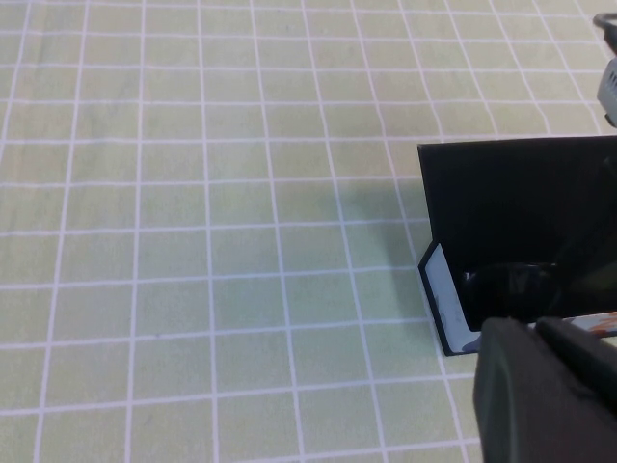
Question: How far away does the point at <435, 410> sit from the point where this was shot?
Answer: 35.4 centimeters.

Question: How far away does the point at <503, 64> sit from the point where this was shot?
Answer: 53.2 centimeters.

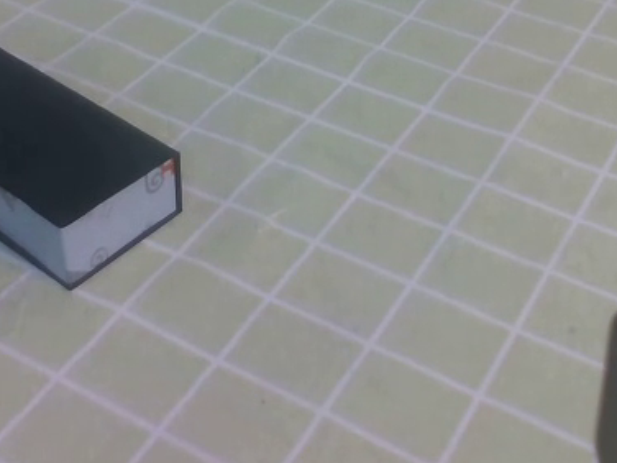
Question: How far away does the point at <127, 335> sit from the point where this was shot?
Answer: 42.4 centimeters.

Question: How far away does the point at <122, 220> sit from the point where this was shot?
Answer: 44.3 centimeters.

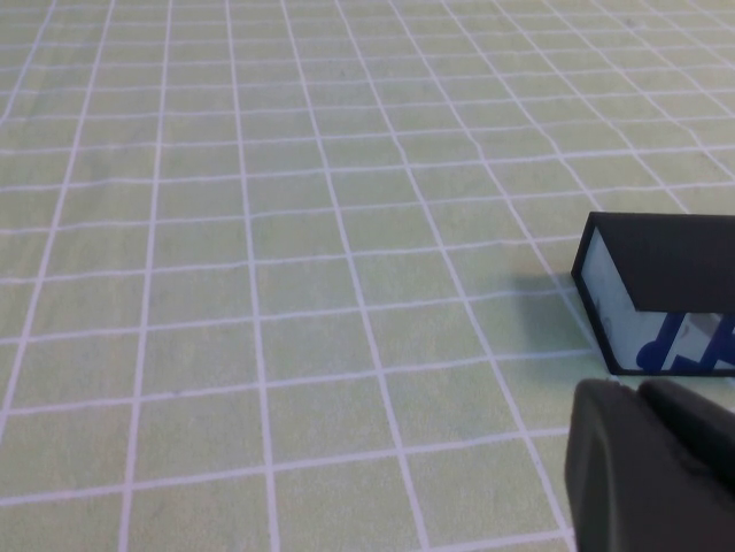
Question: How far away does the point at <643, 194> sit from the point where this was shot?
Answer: 39.5 centimeters.

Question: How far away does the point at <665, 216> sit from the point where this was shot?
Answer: 31.1 centimeters.

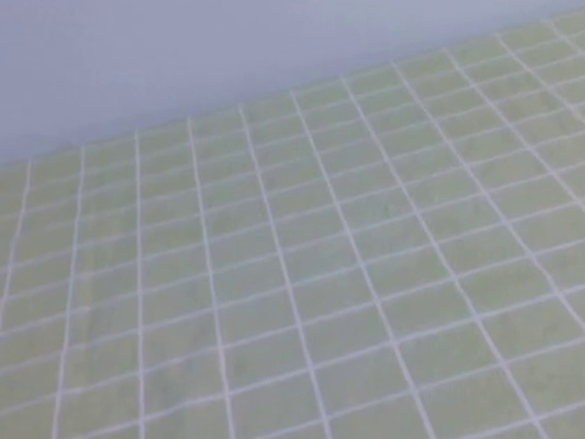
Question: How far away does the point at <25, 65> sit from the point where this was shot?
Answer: 73.7 centimeters.

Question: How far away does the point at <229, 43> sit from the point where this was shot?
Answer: 75.3 centimeters.

